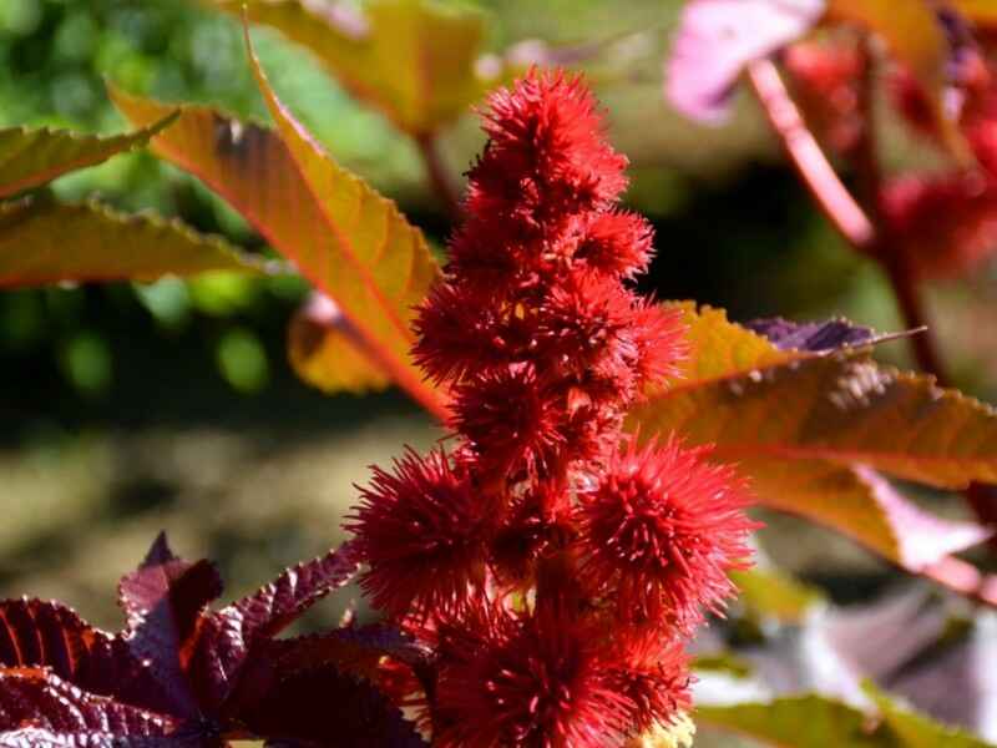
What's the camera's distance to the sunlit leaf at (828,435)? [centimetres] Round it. approx. 40 cm
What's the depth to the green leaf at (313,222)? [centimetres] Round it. approx. 42 cm
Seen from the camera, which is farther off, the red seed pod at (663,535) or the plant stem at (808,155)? the plant stem
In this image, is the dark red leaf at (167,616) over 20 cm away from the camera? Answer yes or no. yes
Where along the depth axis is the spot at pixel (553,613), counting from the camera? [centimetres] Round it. approx. 33 cm
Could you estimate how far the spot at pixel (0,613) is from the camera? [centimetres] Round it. approx. 35 cm
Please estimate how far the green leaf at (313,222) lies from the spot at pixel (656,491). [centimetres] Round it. approx. 11 cm
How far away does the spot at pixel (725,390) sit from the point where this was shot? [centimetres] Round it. approx. 40 cm
